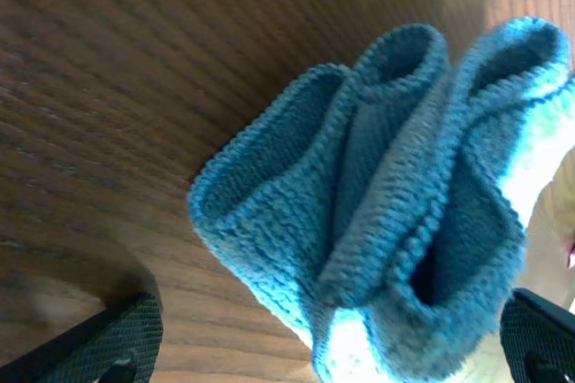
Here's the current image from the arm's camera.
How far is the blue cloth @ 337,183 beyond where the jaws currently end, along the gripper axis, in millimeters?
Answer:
about 14 millimeters
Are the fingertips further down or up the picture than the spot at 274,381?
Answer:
up
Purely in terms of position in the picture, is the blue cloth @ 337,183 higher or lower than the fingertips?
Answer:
higher
